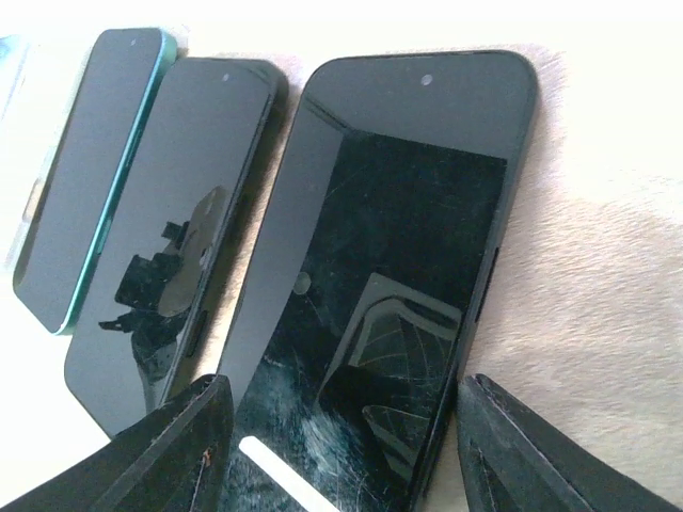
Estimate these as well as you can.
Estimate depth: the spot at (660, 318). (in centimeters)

~8.1 centimeters.

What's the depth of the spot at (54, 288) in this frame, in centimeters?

~19.2 centimeters.

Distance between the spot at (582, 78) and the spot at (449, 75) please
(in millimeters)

~31 millimeters.

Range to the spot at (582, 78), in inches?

~3.8 inches.

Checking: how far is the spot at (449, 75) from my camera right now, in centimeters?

~10.5 centimeters.

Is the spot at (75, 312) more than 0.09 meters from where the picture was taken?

Yes.

